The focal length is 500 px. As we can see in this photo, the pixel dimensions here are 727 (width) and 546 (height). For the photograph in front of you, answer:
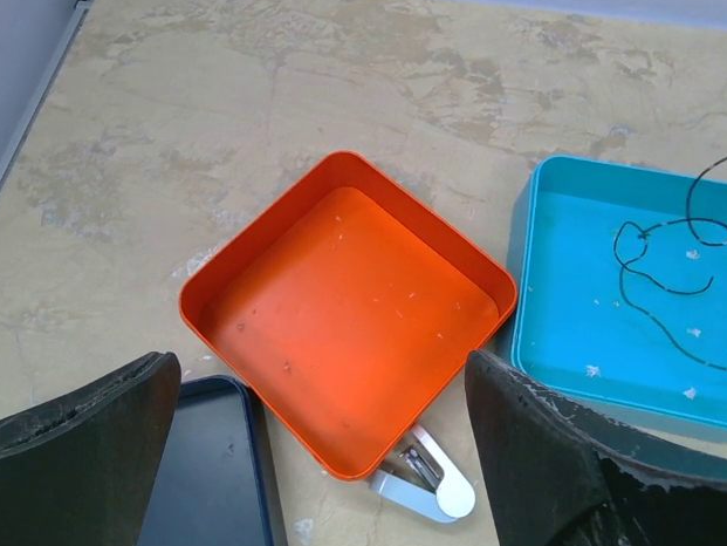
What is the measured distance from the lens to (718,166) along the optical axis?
0.46 meters

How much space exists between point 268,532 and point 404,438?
116 millimetres

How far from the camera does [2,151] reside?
487 mm

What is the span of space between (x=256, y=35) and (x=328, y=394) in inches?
14.67

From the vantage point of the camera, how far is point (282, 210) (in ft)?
1.30

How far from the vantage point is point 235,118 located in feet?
1.57

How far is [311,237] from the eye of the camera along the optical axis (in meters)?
0.43

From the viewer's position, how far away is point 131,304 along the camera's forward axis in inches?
16.22

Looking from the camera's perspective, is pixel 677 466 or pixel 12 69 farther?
pixel 12 69

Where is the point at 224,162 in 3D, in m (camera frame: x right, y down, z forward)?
(-0.129, -0.102, 0.462)

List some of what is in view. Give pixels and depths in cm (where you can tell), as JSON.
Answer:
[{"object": "black cable", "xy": [662, 285]}, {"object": "orange tray", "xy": [347, 298], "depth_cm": 41.3}, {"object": "blue tray", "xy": [543, 342], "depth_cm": 40.0}]

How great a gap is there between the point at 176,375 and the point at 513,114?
42.9 centimetres

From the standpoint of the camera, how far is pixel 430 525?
35.4cm

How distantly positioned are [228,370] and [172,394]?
26.1 centimetres

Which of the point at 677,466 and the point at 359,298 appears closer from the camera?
the point at 677,466

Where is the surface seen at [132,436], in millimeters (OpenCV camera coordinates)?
(-53, 38, 113)

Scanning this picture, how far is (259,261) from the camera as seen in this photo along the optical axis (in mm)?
424

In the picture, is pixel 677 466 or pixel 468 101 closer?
pixel 677 466
